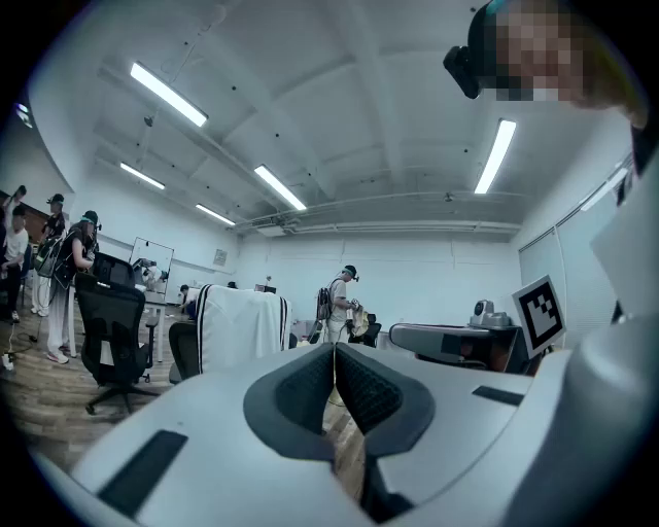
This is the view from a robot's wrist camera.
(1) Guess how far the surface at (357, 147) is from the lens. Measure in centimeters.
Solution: About 249.6 centimeters
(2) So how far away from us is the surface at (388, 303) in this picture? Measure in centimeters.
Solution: About 320.7 centimeters
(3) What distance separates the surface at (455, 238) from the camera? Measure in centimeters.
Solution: About 292.2 centimeters
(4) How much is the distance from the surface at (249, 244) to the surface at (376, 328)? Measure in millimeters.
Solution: About 5436 millimeters
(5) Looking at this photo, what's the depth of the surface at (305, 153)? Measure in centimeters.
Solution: About 270.1 centimeters
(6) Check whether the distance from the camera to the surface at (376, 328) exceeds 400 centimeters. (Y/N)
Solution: N
